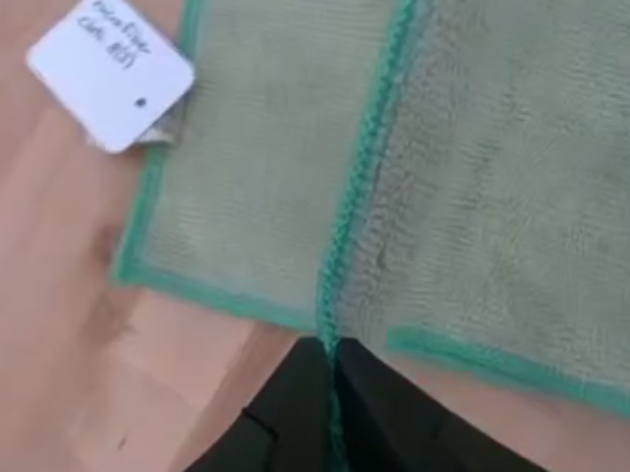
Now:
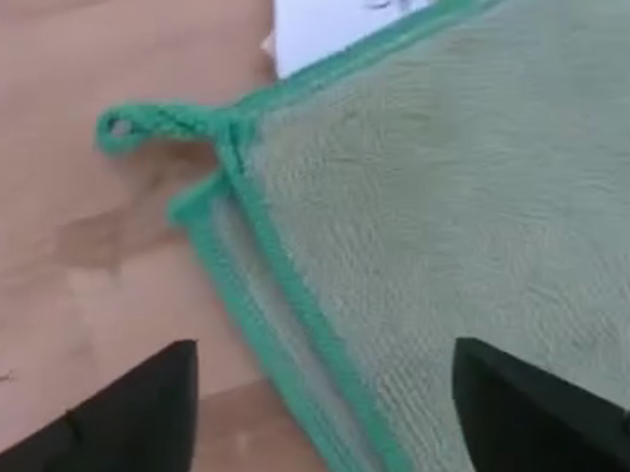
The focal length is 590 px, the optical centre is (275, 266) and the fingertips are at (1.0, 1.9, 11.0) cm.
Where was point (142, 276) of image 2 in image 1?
[146, 318]
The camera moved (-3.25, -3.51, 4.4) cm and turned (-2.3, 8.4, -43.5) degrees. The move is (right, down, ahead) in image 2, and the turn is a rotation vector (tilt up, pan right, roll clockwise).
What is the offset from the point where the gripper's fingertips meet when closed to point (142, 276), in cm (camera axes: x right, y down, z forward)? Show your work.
Same point in image 1: (146, 318)
Lens distortion: small
With the camera's turn undone = (146, 318) rotated by (2.3, -8.4, 43.5) degrees = (68, 158)
Shift in y = 158 - 276 = -118 px
Pixels from centre = 158 - 266 = -108 px
Depth = (focal length * move down - pixels from centre * move ahead) / shift = (590 * (-3.51) - (-108) * 4.4) / (-118) = (-2070.9 - (-475.2)) / (-118) = -1595.7 / (-118) = 13.5 cm
Right of the camera = (x - centre x) * depth / focal length = (142 - 275) * 13.5 / 590 = -3.0 cm
Down from the camera = (y - centre y) * depth / focal length = (276 - 266) * 13.5 / 590 = 0.2 cm
From the fingertips = (right, down, depth) - fingertips = (-3.0, 0.2, 13.5) - (1.0, 1.9, 11.0) = (-4.0, -1.7, 2.5) cm
Between the fingers? no
